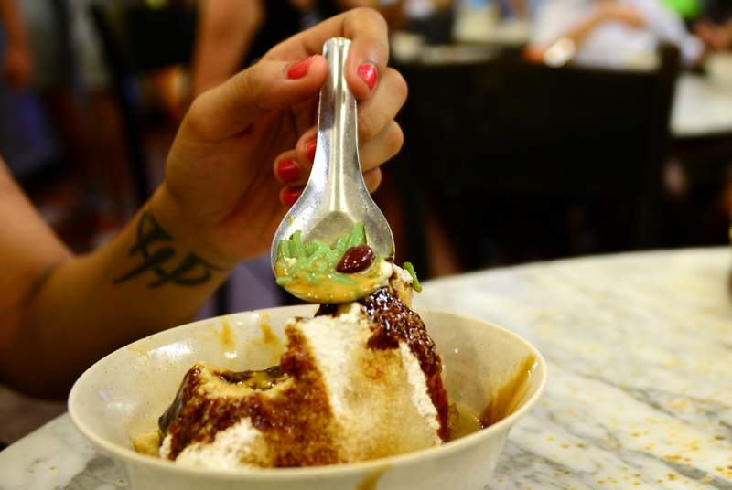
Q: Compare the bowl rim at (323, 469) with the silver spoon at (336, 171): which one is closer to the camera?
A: The bowl rim
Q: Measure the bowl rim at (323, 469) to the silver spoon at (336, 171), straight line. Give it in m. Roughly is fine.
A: 0.18m
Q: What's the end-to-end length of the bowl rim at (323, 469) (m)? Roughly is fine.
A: 0.14m
